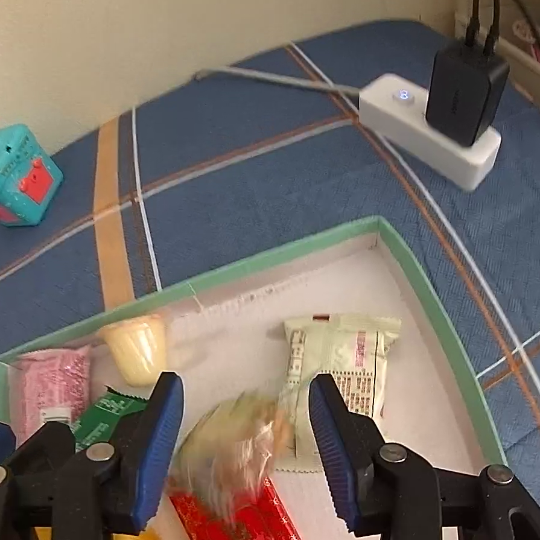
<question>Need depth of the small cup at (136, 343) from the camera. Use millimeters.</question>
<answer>206</answer>
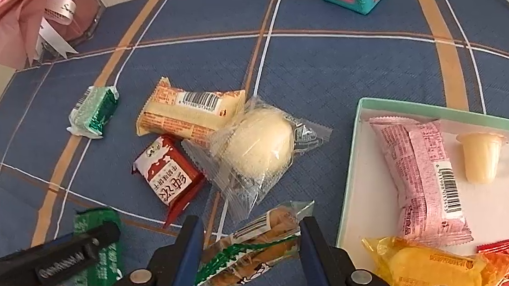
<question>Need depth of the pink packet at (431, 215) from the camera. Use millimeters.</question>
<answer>153</answer>
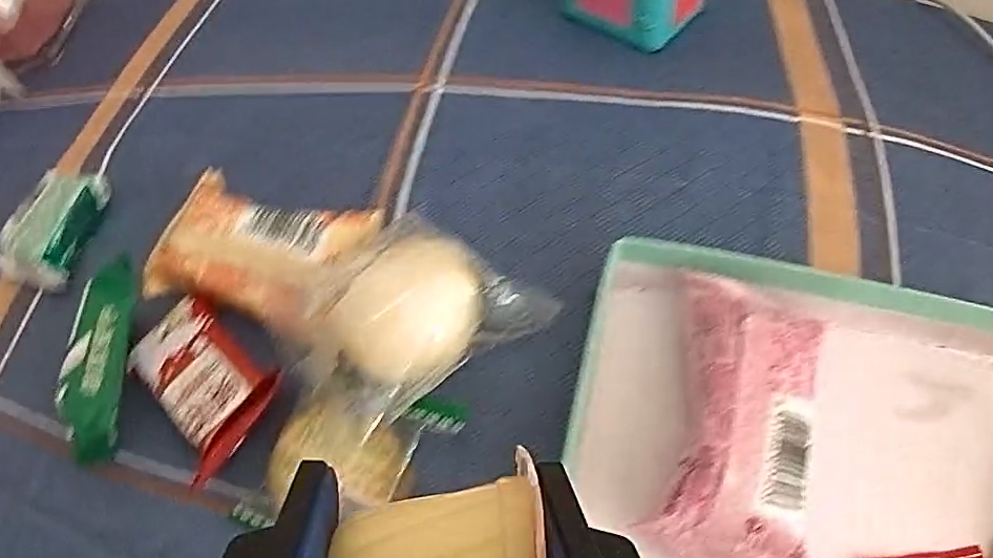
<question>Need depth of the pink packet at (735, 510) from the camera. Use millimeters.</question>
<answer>177</answer>
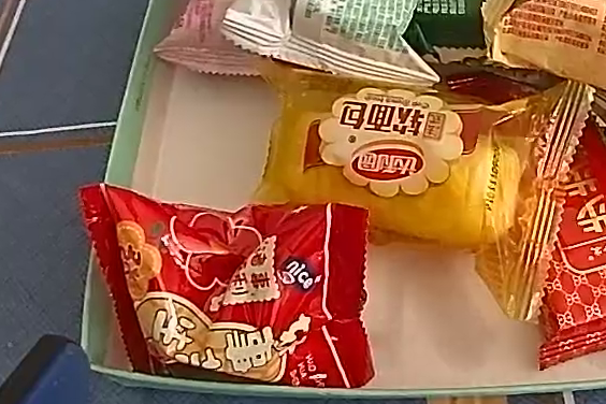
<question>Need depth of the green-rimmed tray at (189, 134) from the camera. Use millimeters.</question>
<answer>250</answer>
